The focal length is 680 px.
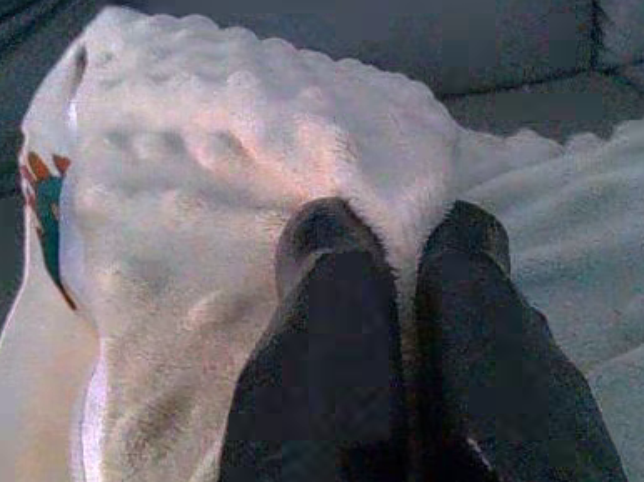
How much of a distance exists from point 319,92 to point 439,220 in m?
0.05

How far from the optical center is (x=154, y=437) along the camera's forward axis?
90 mm

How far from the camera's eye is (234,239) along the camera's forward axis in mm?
113

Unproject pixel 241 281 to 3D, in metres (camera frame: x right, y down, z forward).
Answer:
(-0.012, 0.006, 0.106)

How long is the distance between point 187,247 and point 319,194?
0.03 metres

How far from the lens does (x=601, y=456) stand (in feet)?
0.20

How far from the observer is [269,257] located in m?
0.11

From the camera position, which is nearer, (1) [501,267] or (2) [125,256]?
(1) [501,267]

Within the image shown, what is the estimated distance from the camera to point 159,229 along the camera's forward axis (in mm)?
120

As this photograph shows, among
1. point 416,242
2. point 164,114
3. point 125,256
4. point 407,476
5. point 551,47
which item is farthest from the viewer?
point 551,47

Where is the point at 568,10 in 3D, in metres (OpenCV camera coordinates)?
(0.287, -0.268, 0.771)

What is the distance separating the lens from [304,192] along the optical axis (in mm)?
112

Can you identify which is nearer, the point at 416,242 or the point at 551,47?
the point at 416,242

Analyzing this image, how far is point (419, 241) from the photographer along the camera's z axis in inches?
3.53

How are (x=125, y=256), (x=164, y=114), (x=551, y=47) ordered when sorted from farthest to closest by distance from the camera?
(x=551, y=47)
(x=164, y=114)
(x=125, y=256)

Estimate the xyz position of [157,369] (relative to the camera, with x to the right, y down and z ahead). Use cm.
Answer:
(-2.3, 1.8, 9.7)

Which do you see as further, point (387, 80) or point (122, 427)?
point (387, 80)

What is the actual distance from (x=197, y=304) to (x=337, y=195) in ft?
0.09

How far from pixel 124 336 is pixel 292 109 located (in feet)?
0.17

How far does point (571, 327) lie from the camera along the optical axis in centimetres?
10.4

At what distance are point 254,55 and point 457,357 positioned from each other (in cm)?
11.4

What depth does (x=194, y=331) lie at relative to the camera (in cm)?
10.1

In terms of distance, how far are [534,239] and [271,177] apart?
4.7 cm
